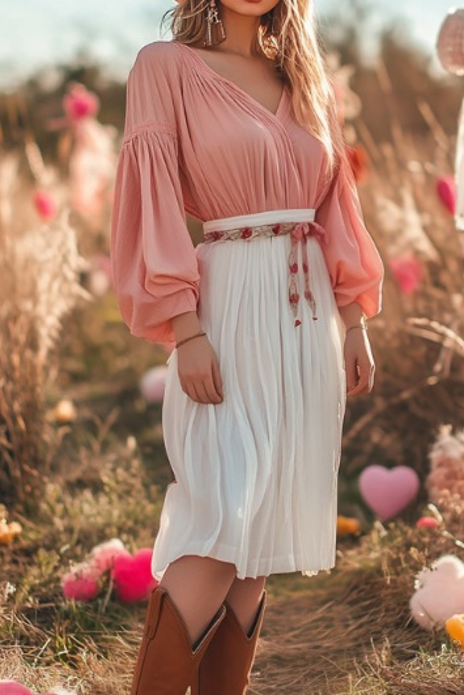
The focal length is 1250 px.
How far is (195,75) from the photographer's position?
278 cm

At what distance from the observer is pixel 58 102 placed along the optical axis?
14.5m

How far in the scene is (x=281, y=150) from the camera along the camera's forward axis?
2803 millimetres

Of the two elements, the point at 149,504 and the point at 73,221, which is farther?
the point at 73,221

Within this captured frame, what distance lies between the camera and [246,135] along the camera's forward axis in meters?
2.74

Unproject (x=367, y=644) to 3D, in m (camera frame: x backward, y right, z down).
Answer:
(-3.76, 0.41, 0.90)

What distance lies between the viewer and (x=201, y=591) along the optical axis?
272 cm

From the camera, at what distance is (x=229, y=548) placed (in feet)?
8.74

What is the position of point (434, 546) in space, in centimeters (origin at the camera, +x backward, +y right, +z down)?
(-401, 65, 64)

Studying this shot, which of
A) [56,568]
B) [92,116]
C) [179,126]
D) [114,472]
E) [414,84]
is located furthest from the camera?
[414,84]

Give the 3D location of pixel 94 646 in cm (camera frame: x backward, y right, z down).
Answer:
(-357, -39, 85)

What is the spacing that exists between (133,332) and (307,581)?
2044mm

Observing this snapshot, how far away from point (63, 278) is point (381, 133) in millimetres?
10212

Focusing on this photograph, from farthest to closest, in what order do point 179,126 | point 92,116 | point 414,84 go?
point 414,84, point 92,116, point 179,126

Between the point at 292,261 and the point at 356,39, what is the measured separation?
521 inches

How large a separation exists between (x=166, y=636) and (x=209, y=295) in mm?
754

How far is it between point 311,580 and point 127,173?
2.17 m

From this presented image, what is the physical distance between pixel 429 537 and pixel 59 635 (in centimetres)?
125

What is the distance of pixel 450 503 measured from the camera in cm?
409

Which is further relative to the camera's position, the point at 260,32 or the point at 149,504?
the point at 149,504

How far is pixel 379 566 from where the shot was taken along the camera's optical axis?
418cm

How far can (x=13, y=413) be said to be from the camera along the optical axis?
192 inches

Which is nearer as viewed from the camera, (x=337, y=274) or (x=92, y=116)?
(x=337, y=274)
